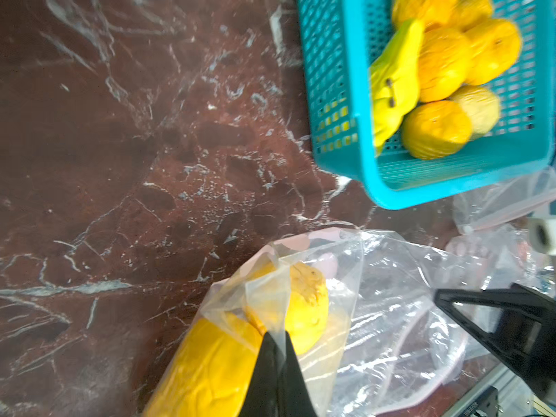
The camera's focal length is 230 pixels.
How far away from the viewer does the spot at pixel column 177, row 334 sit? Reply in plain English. Relative to the camera, the spot at pixel column 177, row 334 sits at a depth of 20.4 cm.
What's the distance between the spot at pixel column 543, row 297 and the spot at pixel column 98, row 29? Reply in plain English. The distance separating the spot at pixel column 543, row 297 and the spot at pixel column 98, row 29 is roughly 42.6 cm.
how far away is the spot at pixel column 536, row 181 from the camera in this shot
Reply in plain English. Seen from the camera, the spot at pixel column 536, row 181 lies at a depth of 41.8 cm.
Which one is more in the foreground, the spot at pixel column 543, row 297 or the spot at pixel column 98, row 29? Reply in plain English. Between the spot at pixel column 543, row 297 and the spot at pixel column 98, row 29, the one more in the foreground is the spot at pixel column 98, row 29.
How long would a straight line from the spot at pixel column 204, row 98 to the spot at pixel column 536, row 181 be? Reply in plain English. The distance from the spot at pixel column 204, row 98 to the spot at pixel column 536, row 181 is 56.8 cm.
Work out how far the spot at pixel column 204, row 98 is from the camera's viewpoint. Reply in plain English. Looking through the camera, the spot at pixel column 204, row 98 is about 20.5 cm away.
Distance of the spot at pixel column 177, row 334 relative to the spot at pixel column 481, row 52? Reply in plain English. Taking depth into account, the spot at pixel column 481, row 52 and the spot at pixel column 177, row 334 are 43.7 cm apart.
